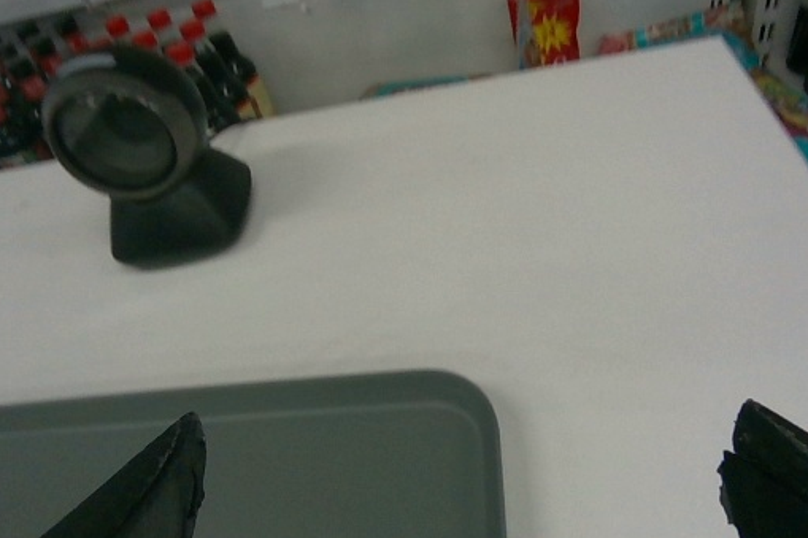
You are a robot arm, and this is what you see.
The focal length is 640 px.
- Fingertips to the tray: how far? (Unit: cm) No need to be exact. Digits only.
= 20
